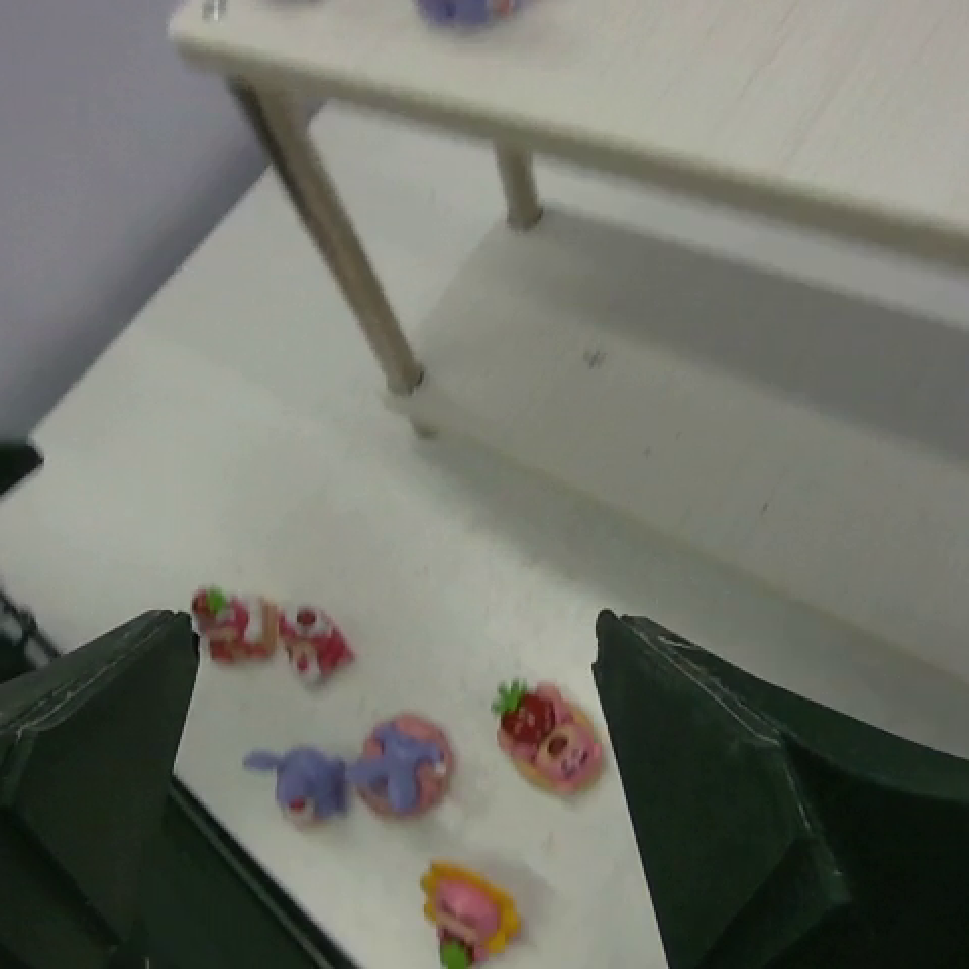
Input: Suppose a hand presses on the camera-view right side of the purple bunny at (x=307, y=776) and shoves it sideways; will the purple bunny at (x=307, y=776) go toward the gripper or away from the gripper?
Output: Away from the gripper
Input: Hit the purple bunny at (x=307, y=776) sideways toward the nearest side edge of the frame. Which way is that, left or right?
Output: Left
